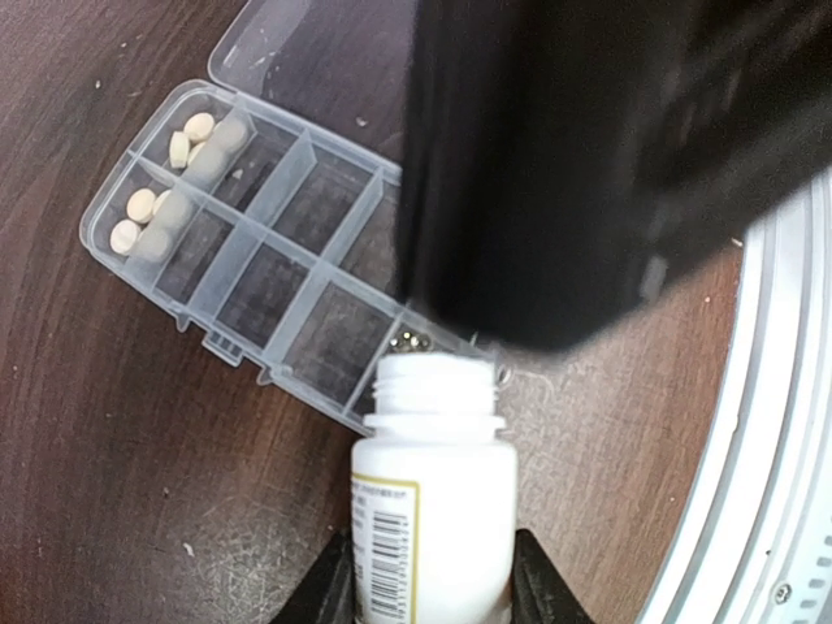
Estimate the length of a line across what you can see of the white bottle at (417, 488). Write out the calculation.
Physical span ≈ 3.0 cm
Edge pixels: (352, 488), (515, 488)
Span in pixels = 515 - 352 = 163 px
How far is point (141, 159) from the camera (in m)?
0.11
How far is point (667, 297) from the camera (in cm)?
13.9
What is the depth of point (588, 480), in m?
0.13
